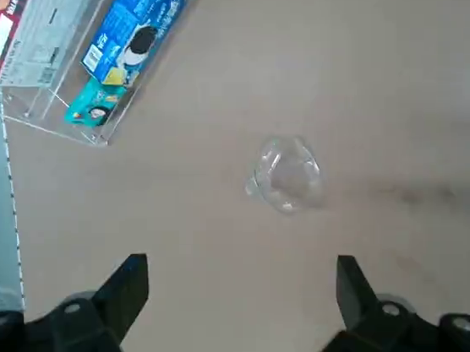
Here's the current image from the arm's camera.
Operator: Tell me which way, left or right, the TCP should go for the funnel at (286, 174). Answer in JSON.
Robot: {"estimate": "right"}
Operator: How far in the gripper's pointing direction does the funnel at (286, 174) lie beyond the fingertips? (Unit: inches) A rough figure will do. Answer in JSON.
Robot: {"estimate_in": 14}
